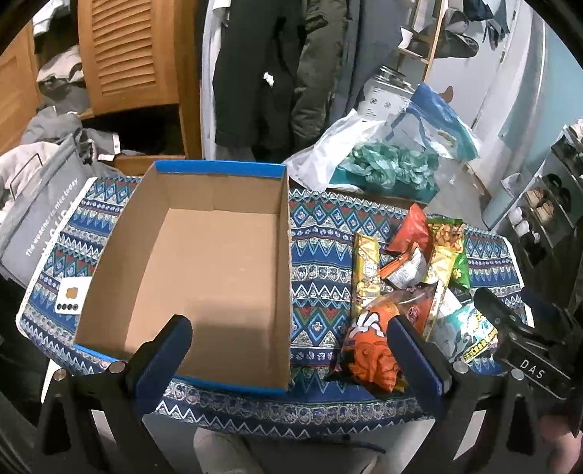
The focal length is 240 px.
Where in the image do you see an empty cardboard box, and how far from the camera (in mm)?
[196, 258], 358 mm

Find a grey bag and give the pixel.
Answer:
(37, 211)

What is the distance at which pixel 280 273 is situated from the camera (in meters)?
0.319

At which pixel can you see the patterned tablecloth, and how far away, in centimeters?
[320,235], 40.0 centimeters

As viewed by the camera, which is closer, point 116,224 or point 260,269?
point 116,224

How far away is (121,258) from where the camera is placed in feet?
0.852

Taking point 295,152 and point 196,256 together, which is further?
point 295,152

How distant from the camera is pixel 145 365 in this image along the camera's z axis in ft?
0.205

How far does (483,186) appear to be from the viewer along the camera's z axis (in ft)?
4.539

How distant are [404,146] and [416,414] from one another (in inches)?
25.02

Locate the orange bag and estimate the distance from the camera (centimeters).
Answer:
(371, 351), 21.9 centimeters

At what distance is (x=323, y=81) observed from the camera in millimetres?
463

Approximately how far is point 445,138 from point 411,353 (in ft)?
2.016

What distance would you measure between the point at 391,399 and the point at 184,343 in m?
0.295

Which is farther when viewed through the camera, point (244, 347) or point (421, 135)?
point (421, 135)

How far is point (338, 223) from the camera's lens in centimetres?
42.4

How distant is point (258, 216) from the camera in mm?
425

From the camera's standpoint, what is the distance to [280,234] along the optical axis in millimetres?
363

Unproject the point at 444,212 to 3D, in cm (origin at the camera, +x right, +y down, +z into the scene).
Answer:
(86.9, -14.7, 115.2)

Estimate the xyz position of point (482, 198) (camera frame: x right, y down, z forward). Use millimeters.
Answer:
(1445, -313, 1352)

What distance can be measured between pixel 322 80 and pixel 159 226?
466mm
